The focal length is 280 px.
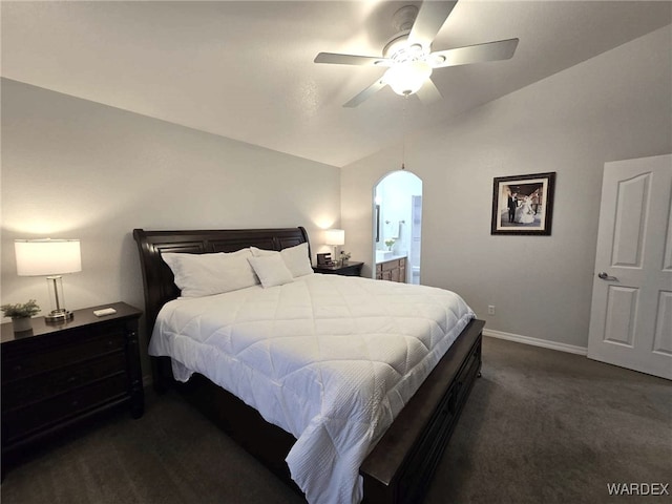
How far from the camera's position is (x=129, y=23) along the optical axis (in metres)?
1.65

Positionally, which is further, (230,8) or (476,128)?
(476,128)

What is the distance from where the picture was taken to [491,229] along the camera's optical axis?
3.45 m

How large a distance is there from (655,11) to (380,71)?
2.21m

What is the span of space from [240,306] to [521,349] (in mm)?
3121

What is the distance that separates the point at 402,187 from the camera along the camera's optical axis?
631cm

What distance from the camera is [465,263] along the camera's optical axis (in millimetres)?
3695

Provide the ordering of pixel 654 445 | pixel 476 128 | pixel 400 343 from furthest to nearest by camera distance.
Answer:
pixel 476 128 > pixel 654 445 > pixel 400 343

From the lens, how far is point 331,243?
4.32 meters

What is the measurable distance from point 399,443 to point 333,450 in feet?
0.91

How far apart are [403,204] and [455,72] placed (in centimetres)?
369

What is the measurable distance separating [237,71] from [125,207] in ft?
4.86

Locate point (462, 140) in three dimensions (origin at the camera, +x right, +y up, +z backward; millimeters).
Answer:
(1621, 1433, -3562)

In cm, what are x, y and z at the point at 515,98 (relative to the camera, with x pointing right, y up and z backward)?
(206, 177, -319)

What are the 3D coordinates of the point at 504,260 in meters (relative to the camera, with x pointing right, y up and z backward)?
(2.07, -0.11, -3.42)

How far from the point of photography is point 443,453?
170cm

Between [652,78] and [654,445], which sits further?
[652,78]

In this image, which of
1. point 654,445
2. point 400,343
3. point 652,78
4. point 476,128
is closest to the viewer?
point 400,343

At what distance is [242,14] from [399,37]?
1.07m

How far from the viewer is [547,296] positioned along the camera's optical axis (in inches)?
125

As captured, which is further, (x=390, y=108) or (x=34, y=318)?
(x=390, y=108)

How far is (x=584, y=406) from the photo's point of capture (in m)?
2.17

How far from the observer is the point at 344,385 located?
46.1 inches
